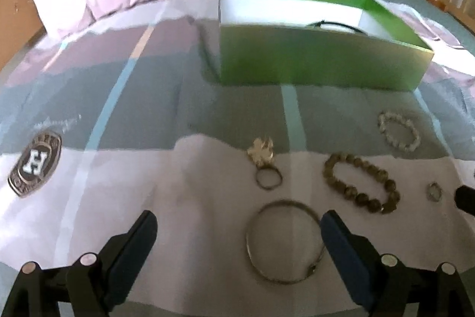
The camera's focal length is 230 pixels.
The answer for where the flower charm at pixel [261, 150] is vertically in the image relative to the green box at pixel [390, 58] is down.
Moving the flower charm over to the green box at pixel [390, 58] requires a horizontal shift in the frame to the right.
